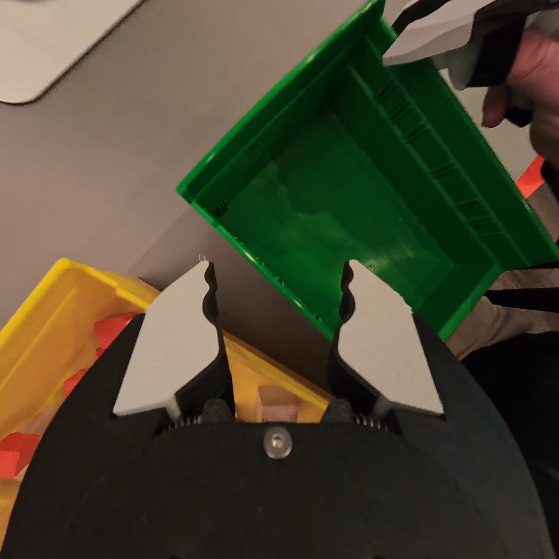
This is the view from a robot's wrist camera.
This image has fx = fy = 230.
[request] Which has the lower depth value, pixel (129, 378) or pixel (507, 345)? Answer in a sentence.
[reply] That's pixel (129, 378).
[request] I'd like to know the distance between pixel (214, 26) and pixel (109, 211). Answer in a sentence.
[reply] I'd say 0.218m.
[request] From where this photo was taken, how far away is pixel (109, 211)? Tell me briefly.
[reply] Approximately 0.233m.
